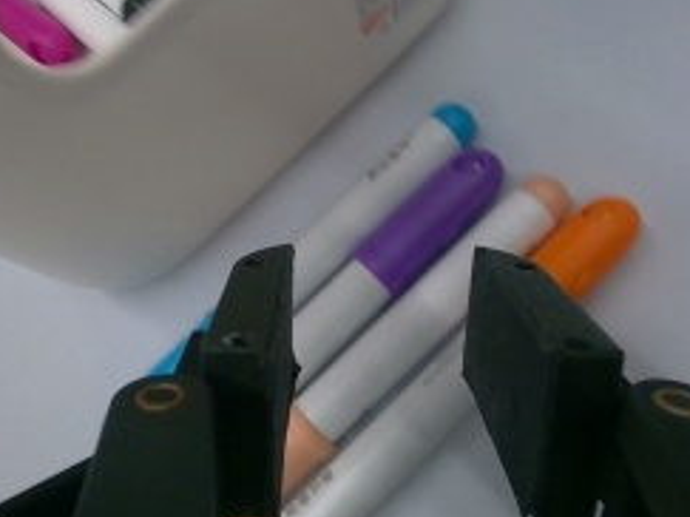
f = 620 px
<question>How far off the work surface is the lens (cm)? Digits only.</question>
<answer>16.8</answer>
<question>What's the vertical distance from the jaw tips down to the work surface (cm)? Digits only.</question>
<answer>6.1</answer>
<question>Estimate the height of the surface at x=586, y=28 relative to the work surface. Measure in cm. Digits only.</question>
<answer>0.0</answer>
